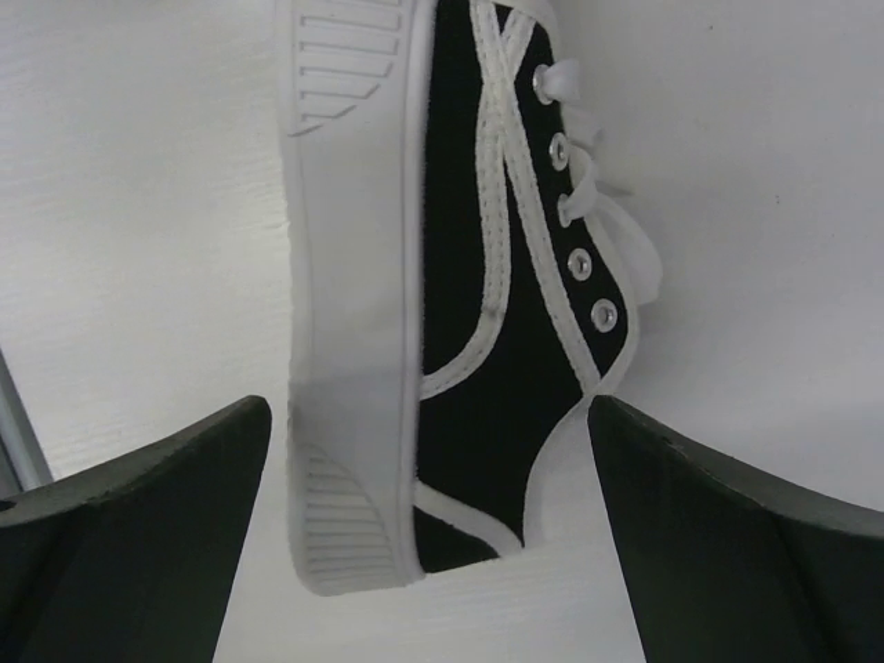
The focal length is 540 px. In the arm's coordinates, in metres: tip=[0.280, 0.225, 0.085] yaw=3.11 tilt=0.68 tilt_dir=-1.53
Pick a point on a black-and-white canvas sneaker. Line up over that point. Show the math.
Black-and-white canvas sneaker: at (474, 283)
Going straight down, the gripper lands at: (428, 409)
Gap right in the picture ≈ 0.012 m
Gap up in the picture ≈ 0.035 m
Picture right, in the arm's axes = (cos(yaw), sin(yaw)) = (cos(3.11), sin(3.11)) = (-1.000, 0.032)
Picture up, in the arm's axes = (-sin(yaw), cos(yaw)) = (-0.032, -1.000)
Move = gap right × picture right + gap up × picture up = 0.012 × (-1.000, 0.032) + 0.035 × (-0.032, -1.000) = (-0.013, -0.035) m
New position = tip + move = (0.280, 0.225) + (-0.013, -0.035) = (0.267, 0.190) m
Length of the move = √((-0.013)² + (-0.035)²) = 0.037 m
Lined up already (within 0.02 m)? 0.037 ≥ 0.02, so no
